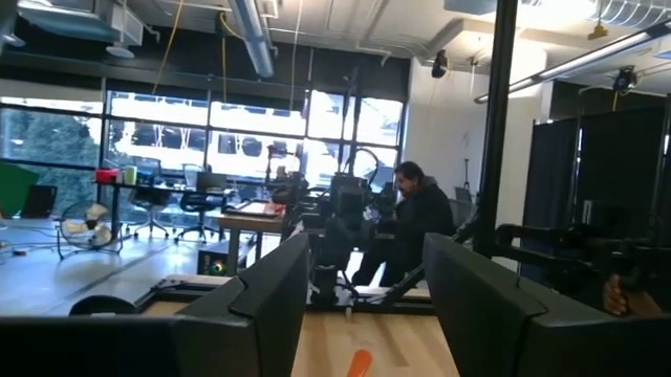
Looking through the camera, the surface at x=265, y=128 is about 452 centimetres away.
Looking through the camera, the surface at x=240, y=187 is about 449 centimetres away.
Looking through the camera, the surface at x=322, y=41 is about 431 centimetres away.
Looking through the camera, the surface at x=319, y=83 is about 453 centimetres away.
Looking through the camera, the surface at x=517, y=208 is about 400 centimetres away.
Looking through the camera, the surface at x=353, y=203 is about 63 centimetres away.
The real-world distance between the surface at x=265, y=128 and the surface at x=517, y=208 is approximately 330 centimetres.
